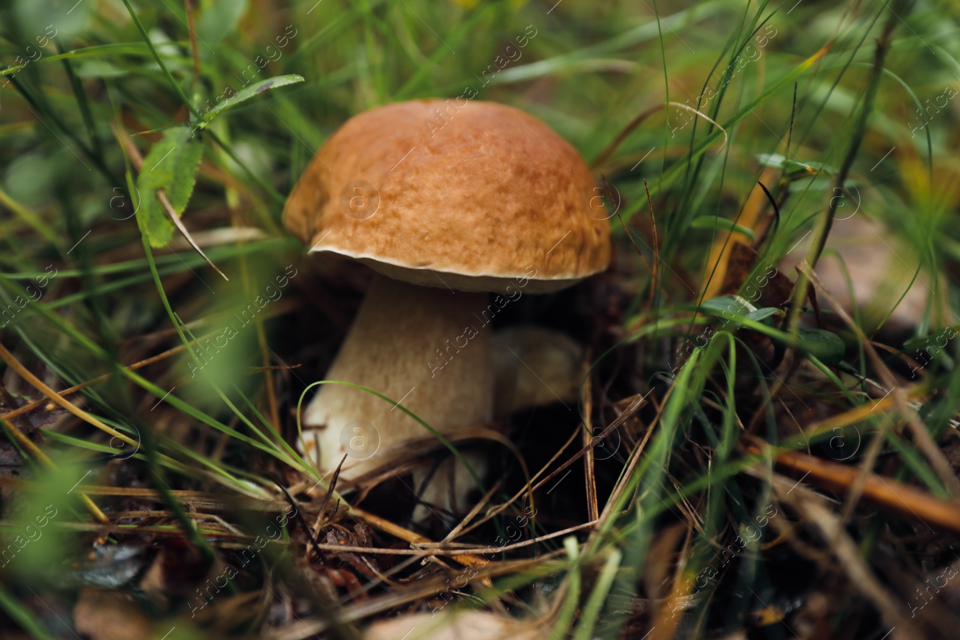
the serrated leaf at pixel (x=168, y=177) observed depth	16.3 centimetres.
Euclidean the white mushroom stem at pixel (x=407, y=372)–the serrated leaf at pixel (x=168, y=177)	8.4 centimetres.
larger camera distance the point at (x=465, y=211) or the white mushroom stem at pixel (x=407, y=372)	The white mushroom stem at pixel (x=407, y=372).
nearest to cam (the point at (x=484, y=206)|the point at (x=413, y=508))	The point at (x=484, y=206).
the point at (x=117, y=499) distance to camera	15.1 centimetres.
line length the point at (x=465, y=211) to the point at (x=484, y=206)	0.5 centimetres.
